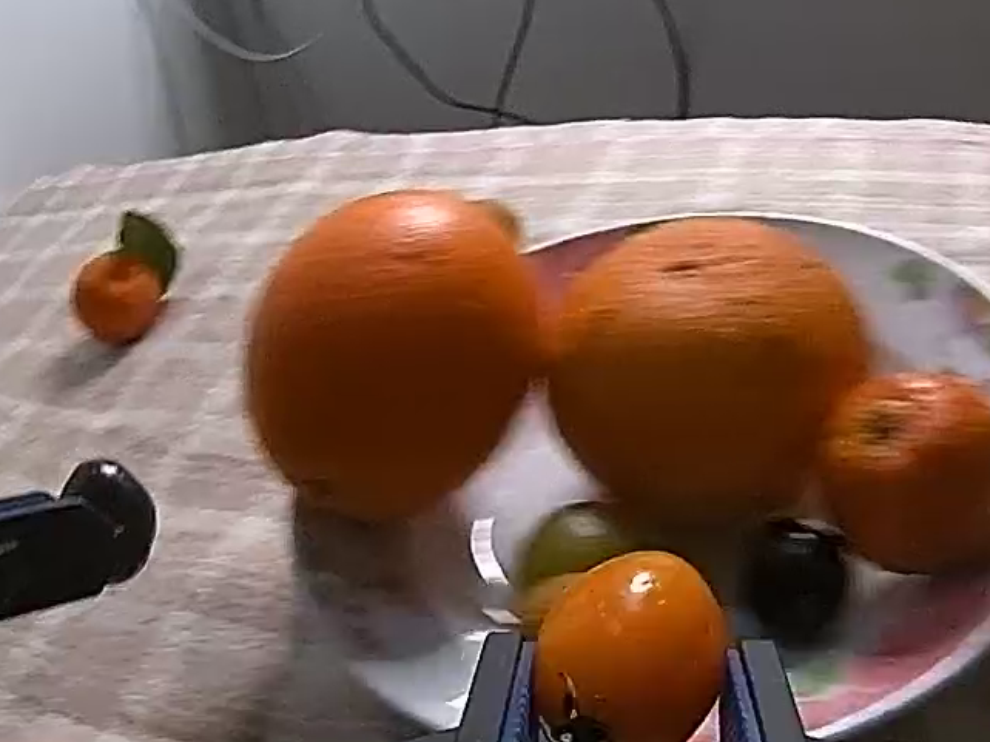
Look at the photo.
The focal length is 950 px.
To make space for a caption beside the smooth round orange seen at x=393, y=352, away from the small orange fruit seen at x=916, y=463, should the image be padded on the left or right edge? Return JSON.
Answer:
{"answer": "left"}
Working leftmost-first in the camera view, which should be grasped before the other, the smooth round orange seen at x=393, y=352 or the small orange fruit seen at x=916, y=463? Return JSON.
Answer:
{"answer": "the smooth round orange"}
